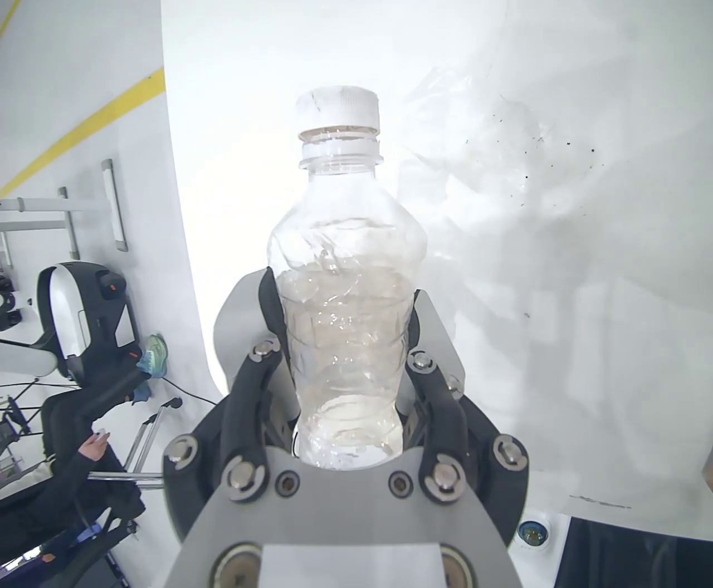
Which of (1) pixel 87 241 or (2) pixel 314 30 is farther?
(1) pixel 87 241

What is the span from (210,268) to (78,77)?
2110mm

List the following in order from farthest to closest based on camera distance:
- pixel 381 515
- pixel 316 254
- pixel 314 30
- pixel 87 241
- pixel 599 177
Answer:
pixel 87 241 → pixel 314 30 → pixel 599 177 → pixel 316 254 → pixel 381 515

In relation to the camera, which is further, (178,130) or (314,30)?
(178,130)

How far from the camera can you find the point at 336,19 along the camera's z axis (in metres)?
0.160

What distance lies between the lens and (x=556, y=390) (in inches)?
6.10

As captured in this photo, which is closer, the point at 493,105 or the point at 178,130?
the point at 493,105

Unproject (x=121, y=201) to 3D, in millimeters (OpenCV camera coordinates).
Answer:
(-1176, -495, 1328)

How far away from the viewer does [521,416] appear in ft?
0.549

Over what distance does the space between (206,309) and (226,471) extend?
25.3cm

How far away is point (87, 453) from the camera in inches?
40.94

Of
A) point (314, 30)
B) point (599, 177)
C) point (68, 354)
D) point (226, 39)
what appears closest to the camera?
point (599, 177)

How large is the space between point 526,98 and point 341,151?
0.374ft

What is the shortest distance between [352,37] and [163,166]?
52.78 inches

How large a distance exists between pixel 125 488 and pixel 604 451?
1799 millimetres

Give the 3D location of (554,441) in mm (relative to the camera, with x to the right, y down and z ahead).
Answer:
(133, 92, 161)

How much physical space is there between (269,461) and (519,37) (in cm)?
21.3

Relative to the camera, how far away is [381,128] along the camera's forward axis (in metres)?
0.164

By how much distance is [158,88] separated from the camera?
1063 mm

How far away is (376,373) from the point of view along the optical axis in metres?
0.114

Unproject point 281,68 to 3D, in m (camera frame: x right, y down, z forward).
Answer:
(-0.047, -0.164, 0.184)

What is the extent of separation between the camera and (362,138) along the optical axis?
95mm

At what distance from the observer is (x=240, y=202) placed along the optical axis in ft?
0.744
